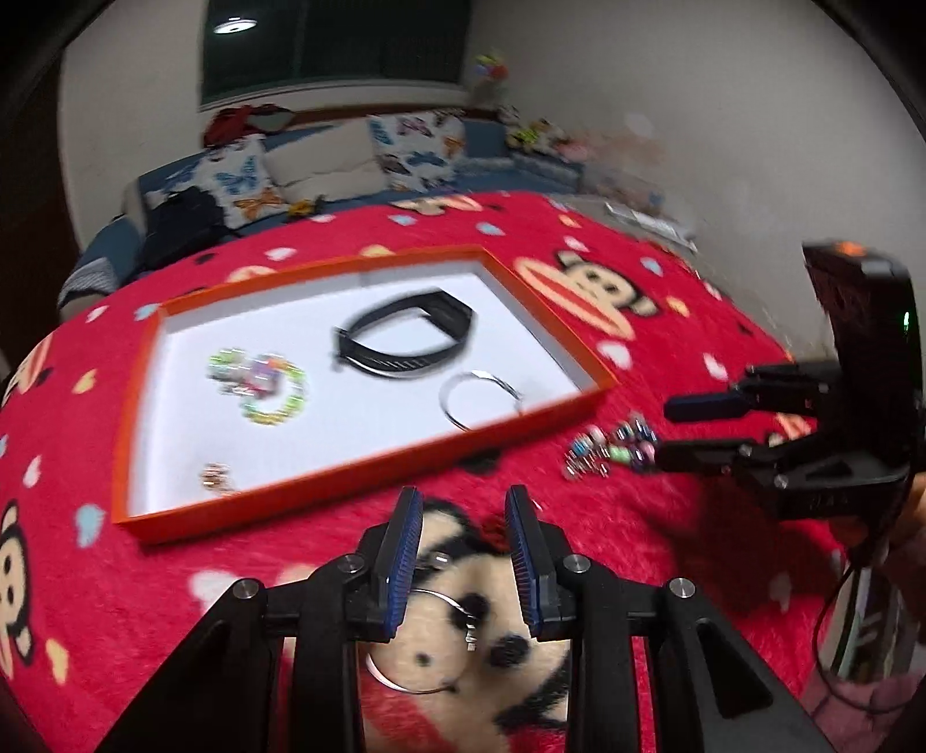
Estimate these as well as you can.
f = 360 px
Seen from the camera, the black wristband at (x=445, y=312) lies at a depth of 10 in.
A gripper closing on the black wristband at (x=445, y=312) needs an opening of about 4 in.
